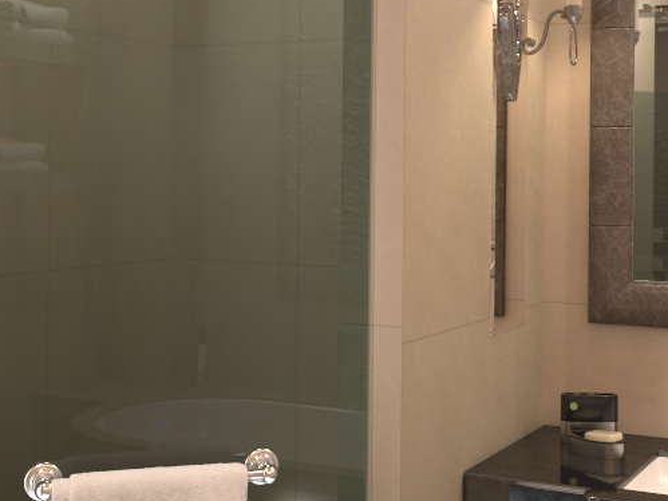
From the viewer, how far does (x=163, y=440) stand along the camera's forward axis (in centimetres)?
502

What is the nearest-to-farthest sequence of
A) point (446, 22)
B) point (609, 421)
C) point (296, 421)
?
point (446, 22)
point (609, 421)
point (296, 421)

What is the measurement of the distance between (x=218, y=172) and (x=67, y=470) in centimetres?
138

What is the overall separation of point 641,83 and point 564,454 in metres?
0.82

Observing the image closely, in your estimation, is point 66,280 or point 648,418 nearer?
point 648,418

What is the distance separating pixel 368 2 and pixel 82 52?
4.62 ft

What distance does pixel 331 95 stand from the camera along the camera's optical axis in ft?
16.7

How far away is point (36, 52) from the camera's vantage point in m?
5.21

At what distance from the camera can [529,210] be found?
8.61 feet

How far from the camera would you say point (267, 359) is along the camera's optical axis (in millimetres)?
4938

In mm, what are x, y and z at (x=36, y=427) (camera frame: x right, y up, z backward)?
(-1200, -712, -4923)

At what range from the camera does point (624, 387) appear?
8.73ft

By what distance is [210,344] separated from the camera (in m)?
5.04

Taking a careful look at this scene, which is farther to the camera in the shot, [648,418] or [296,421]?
[296,421]

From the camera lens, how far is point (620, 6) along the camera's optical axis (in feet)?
8.44

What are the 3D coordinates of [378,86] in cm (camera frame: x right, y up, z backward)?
(8, 29, -206)

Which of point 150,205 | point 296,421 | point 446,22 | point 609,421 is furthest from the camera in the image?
point 150,205

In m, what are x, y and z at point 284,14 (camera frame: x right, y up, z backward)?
(-0.22, 1.05, -5.22)

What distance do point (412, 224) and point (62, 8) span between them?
3.60 m

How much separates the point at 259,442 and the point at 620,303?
2.53m

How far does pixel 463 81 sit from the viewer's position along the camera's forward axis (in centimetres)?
226

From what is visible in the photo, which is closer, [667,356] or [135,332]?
[667,356]

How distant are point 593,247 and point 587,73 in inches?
15.6
